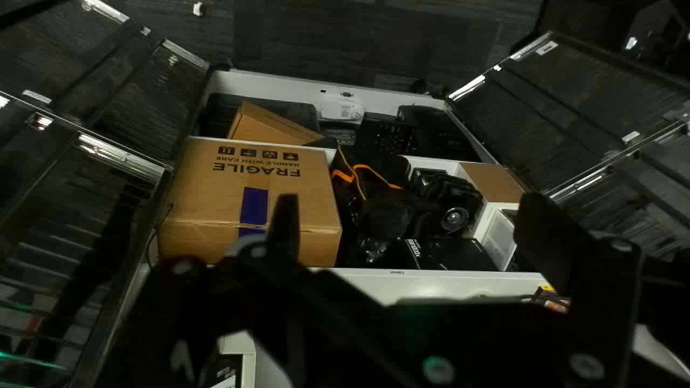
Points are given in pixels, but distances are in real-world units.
Prompt: how far is it the spot at [282, 267] to the spot at [602, 299]
Answer in a sentence.
Response: It comes to 7.6 cm.

Prompt: Tell me the distance between the camera and the spot at [567, 256]. Tell me briefly.
Response: Looks like 12.8 cm.

Prompt: Find the depth of the spot at [264, 269]. Tell me briefly.
Response: About 10.5 cm from the camera.

Prompt: What's the camera depth reading for the spot at [282, 267]? Answer in a sentence.
Response: That's 10.5 cm.

Prompt: I need to know: is the spot at [330, 328] over 6 cm from the camera? True or false?
Response: True

Prompt: nearer the camera? the spot at [602, 299] or the spot at [538, 204]
Answer in a sentence.
Response: The spot at [602, 299] is closer to the camera.

Prompt: Tell me the distance from the viewpoint to the spot at [150, 332]. Answer in a sentence.
Response: I'd say 8.2 cm.

